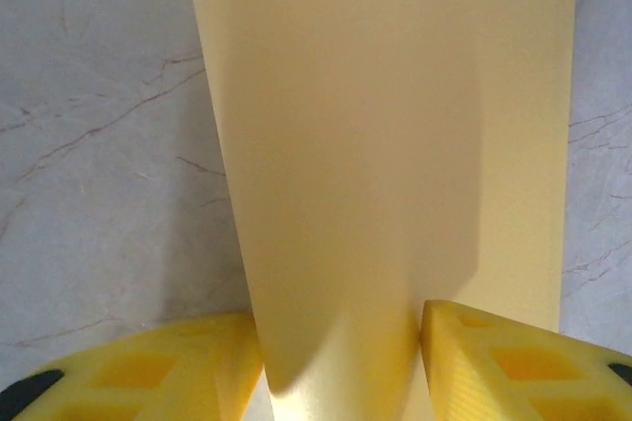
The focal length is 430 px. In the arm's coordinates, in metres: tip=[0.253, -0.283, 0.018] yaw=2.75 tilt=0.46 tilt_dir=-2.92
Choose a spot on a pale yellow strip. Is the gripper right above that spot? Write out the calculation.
Pale yellow strip: pixel (388, 42)
Where the gripper would land: (331, 323)
Offset right in the image ≈ 0.012 m
Offset up in the image ≈ 0.060 m
Image right, in the arm's axes = (cos(yaw), sin(yaw)) = (cos(2.75), sin(2.75)) = (-0.924, 0.382)
Image up, in the arm's axes = (-sin(yaw), cos(yaw)) = (-0.382, -0.924)
Move = offset right × image right + offset up × image up = 0.012 × (-0.924, 0.382) + 0.060 × (-0.382, -0.924) = (-0.034, -0.051) m
Target = tip + move = (0.253, -0.283) + (-0.034, -0.051) = (0.219, -0.334) m
Distance to move = √((-0.034)² + (-0.051)²) = 0.061 m
Lined up (within 0.02 m)? 0.061 ≥ 0.02, so no
